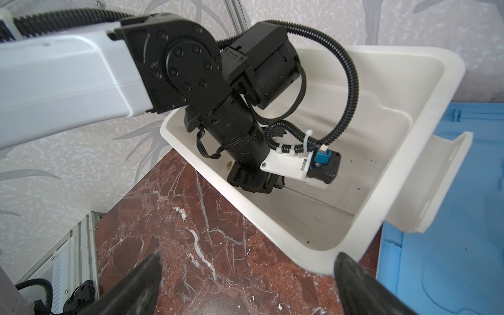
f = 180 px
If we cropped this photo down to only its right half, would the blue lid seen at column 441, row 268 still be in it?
yes

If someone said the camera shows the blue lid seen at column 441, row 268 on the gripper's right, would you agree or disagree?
agree

